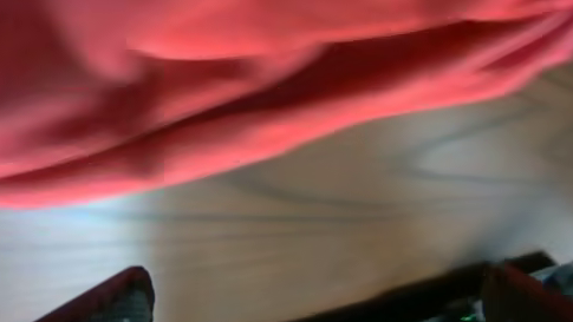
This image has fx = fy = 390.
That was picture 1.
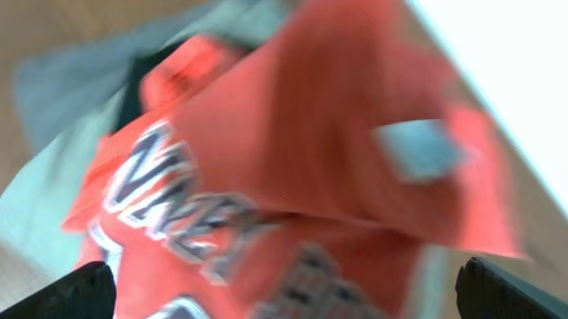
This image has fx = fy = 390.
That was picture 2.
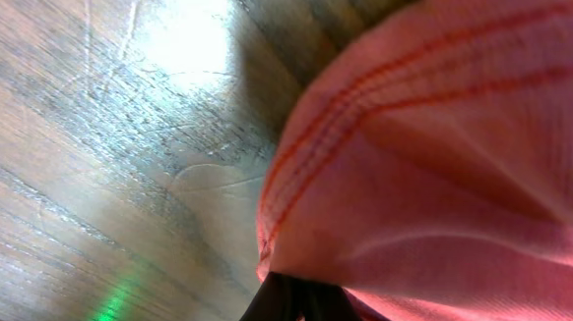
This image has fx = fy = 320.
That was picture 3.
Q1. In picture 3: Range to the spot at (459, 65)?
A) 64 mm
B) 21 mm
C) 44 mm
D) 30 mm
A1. A

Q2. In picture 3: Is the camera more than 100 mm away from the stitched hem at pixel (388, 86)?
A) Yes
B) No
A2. B

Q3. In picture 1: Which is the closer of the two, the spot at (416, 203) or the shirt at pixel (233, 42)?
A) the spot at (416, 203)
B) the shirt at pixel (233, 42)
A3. B

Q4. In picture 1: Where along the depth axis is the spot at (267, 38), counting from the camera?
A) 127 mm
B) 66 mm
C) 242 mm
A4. A

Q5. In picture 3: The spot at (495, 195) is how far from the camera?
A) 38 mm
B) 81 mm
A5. B

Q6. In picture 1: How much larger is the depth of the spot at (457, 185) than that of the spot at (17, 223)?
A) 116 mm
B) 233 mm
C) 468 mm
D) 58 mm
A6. A

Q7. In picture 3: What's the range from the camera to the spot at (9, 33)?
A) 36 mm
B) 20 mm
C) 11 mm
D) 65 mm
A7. D

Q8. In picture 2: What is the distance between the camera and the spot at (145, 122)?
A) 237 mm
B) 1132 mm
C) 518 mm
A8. A

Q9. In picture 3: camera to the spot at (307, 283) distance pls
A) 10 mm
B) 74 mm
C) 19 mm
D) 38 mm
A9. B

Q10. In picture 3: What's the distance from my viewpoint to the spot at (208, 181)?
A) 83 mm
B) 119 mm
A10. A

